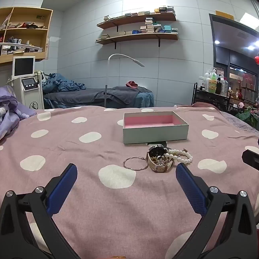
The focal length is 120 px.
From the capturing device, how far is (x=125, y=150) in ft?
1.030

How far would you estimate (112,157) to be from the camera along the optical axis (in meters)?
0.278

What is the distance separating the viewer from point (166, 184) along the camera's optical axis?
7.64 inches

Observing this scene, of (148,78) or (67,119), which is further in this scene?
(148,78)

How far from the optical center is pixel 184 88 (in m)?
1.410

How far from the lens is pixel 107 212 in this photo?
148 millimetres

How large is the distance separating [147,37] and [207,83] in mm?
1006

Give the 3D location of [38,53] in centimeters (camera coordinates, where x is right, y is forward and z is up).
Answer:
(-127.8, 111.3, 108.9)

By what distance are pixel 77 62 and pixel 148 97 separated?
1.736 metres

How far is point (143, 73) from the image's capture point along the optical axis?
158.2 centimetres

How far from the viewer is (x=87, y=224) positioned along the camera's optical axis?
0.125 meters

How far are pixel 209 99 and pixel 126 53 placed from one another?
4.319 ft

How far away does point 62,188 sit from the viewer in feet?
0.238

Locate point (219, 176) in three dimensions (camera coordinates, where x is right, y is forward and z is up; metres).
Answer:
(0.179, 0.181, -0.092)

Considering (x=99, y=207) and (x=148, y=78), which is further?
(x=148, y=78)

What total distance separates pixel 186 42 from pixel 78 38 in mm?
2017

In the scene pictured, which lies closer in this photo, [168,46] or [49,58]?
[168,46]

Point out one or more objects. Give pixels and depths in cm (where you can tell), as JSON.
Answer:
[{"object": "pale open box", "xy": [155, 132], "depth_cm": 34.5}, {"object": "thin bangle", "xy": [135, 163]}, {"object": "dotted pink bedspread", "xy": [86, 199], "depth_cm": 16.4}]
